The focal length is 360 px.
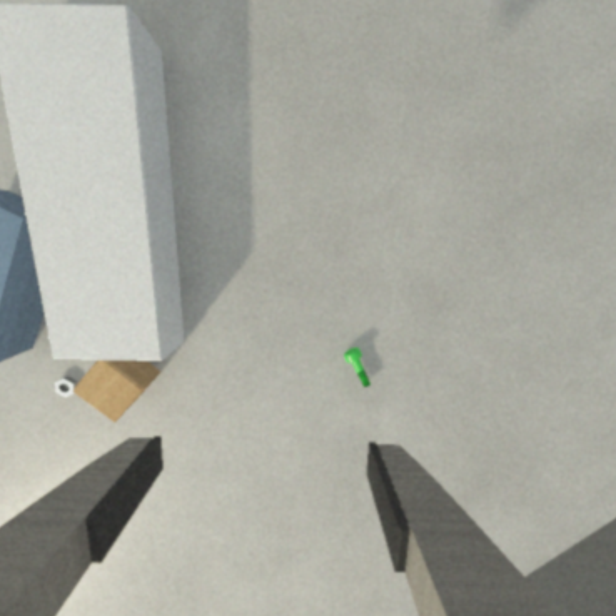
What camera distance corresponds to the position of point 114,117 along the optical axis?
0.15 m

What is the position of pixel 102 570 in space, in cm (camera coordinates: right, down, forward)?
(-14.2, 18.3, 22.3)

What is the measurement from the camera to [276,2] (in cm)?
17.3

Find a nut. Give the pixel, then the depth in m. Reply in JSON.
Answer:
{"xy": [62, 388], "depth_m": 0.197}

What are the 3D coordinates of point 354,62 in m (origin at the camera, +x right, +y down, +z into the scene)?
(0.020, -0.108, 0.178)

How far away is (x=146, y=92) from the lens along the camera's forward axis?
6.09 inches

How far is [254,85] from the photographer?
0.585 ft

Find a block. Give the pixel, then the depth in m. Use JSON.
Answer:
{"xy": [116, 384], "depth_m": 0.173}

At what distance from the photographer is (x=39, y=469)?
0.684 ft

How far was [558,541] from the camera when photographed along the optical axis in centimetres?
23.0

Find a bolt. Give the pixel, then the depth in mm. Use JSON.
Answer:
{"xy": [358, 364], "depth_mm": 196}

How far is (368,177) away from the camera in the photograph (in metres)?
0.19

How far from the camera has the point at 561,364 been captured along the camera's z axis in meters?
0.21
